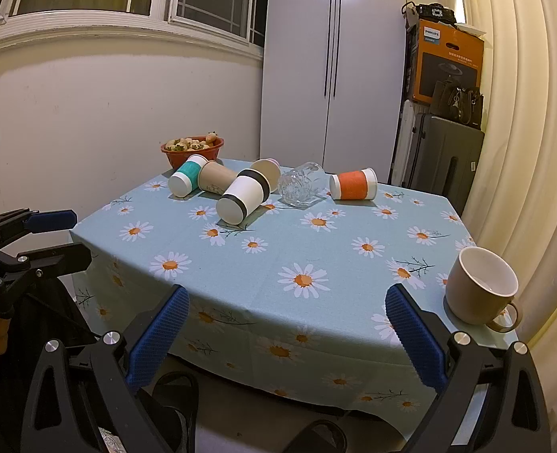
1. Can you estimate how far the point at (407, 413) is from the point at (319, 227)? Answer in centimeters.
~38.0 centimeters
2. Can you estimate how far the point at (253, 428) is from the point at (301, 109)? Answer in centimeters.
~179.5 centimeters
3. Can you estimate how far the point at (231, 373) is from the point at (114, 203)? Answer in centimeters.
~43.8 centimeters
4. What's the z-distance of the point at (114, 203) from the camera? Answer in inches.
~18.5 inches
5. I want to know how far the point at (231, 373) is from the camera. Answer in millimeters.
~379 millimeters
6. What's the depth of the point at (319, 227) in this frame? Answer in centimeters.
~42.5 centimeters
